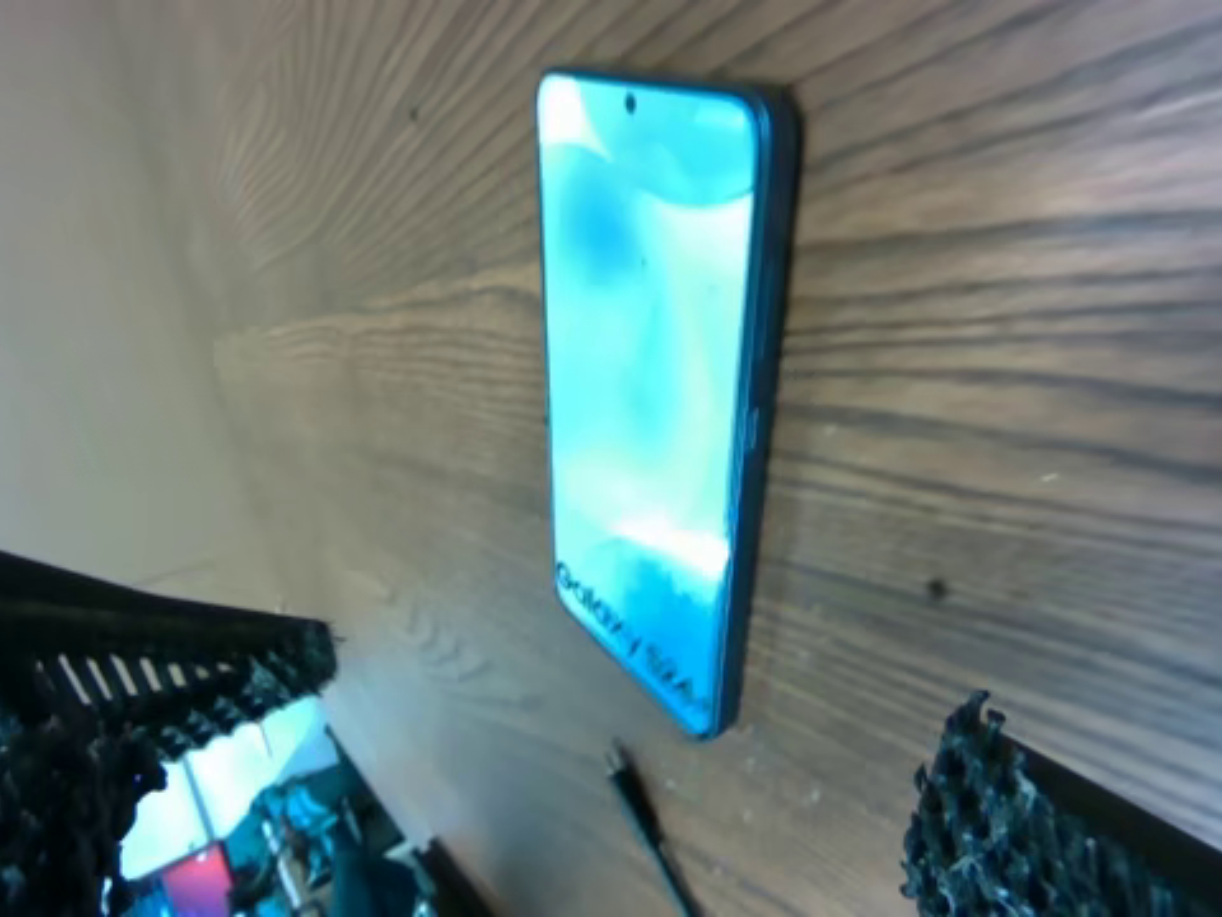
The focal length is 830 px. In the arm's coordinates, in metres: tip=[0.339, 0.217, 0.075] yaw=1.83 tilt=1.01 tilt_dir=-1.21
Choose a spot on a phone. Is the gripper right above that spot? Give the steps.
Phone: pixel (668, 154)
Spot straight below the gripper: (980, 530)
Error right in the picture ≈ -0.075 m
Error up in the picture ≈ 0.049 m
Picture right, in the arm's axes = (cos(yaw), sin(yaw)) = (cos(1.83), sin(1.83)) = (-0.256, 0.967)
Picture up, in the arm's axes = (-sin(yaw), cos(yaw)) = (-0.967, -0.256)
Move = error right × picture right + error up × picture up = -0.075 × (-0.256, 0.967) + 0.049 × (-0.967, -0.256) = (-0.028, -0.085) m
Target = tip + move = (0.339, 0.217) + (-0.028, -0.085) = (0.311, 0.132) m
Length of the move = √((-0.028)² + (-0.085)²) = 0.089 m
Lined up (within 0.02 m)? 0.089 ≥ 0.02, so no
